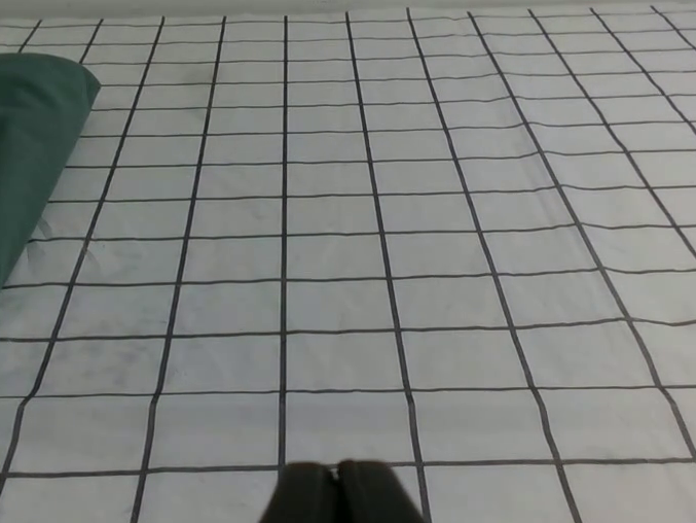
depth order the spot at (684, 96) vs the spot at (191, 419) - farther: the spot at (684, 96)
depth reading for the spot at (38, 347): 36.7 cm
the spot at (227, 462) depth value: 31.4 cm
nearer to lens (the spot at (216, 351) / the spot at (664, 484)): the spot at (664, 484)
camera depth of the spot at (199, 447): 31.9 cm
